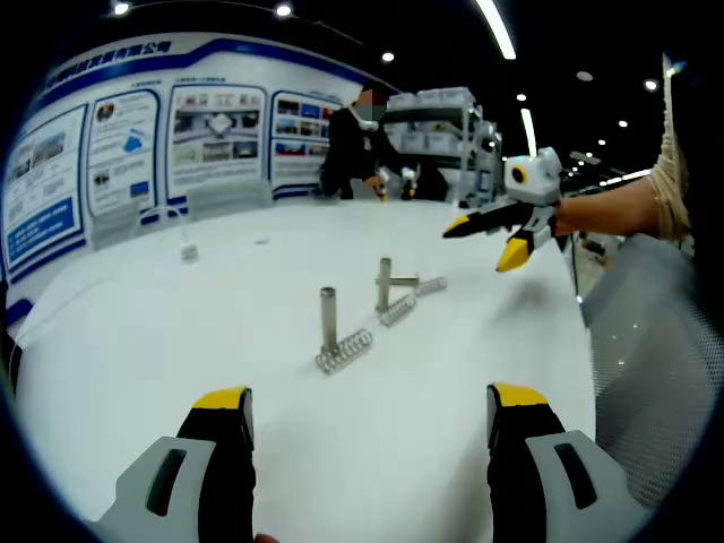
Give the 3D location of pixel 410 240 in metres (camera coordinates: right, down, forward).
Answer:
(0.104, -0.088, 0.555)

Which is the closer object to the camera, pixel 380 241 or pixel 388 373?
pixel 388 373

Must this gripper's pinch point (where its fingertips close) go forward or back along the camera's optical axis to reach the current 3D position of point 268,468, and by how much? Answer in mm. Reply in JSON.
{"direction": "back", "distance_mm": 20}

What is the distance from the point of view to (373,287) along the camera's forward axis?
12.36 inches

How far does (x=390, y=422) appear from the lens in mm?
135

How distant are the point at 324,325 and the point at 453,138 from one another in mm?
2560

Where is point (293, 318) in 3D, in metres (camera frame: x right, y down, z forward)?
(-0.075, 0.043, 0.240)

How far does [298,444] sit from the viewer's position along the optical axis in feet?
0.378

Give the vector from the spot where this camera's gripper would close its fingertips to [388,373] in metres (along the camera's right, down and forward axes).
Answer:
(0.014, 0.017, 0.061)

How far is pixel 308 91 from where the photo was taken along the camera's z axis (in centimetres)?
192.1

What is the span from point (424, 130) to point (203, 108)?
7.803 ft

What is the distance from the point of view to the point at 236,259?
39.1 centimetres

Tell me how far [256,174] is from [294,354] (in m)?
2.222

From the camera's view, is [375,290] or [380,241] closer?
[375,290]

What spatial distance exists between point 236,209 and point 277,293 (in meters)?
0.959

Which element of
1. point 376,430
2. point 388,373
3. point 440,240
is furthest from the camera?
point 440,240

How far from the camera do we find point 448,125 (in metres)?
2.200

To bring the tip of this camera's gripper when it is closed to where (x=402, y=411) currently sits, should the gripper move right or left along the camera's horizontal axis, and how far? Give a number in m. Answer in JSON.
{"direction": "right", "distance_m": 0.021}

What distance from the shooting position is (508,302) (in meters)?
0.287

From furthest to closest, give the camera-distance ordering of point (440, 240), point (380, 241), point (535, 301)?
point (440, 240), point (380, 241), point (535, 301)

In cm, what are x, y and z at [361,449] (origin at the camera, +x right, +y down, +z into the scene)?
(-0.3, 10.2, 11.6)

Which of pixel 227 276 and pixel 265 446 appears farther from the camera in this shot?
pixel 227 276

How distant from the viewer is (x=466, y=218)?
318 millimetres

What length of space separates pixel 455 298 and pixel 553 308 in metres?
0.165

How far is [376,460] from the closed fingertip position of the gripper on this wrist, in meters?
0.047

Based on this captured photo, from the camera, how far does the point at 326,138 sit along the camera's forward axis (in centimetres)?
232.8

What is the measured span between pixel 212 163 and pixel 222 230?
1.519 meters
